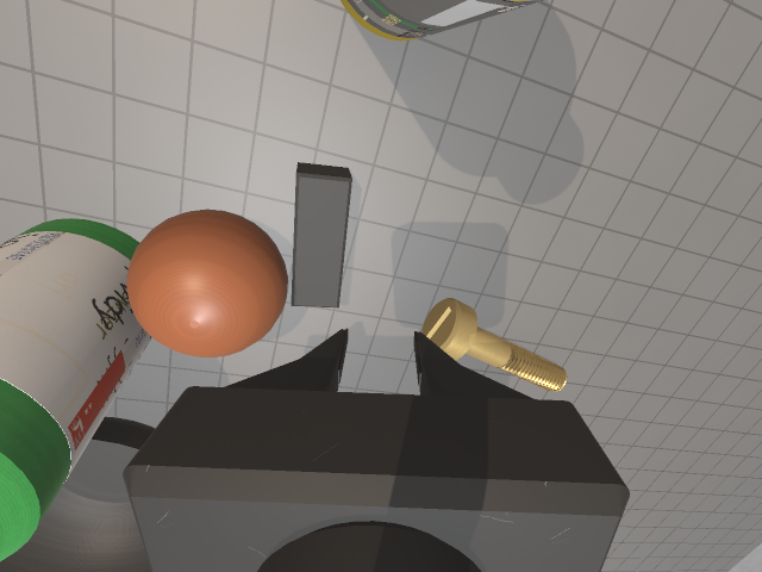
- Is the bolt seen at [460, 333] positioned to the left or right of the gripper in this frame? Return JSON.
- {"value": "right"}
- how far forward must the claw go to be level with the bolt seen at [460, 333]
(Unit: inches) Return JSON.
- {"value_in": 0.6}
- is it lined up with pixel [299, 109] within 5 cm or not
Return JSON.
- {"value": false}
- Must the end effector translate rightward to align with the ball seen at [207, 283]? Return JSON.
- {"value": false}
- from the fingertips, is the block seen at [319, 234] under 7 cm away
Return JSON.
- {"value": true}
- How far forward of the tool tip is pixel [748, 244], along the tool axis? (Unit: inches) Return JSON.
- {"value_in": 2.8}
